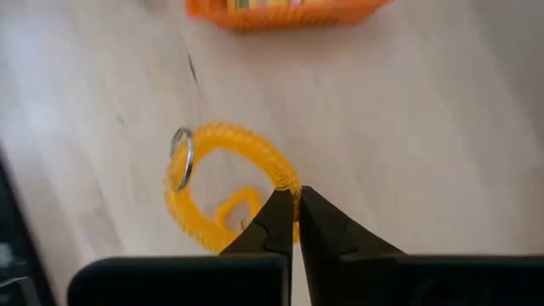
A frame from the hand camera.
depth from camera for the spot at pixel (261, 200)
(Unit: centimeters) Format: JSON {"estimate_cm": 25.1}
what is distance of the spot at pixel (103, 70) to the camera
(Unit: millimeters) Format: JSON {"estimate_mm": 271}
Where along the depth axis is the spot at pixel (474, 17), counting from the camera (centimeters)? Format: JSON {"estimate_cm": 22.4}
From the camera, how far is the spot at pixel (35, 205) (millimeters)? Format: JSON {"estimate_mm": 283}
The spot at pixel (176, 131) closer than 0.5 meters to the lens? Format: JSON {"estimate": true}
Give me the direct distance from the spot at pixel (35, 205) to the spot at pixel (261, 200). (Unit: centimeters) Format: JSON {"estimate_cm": 23.8}
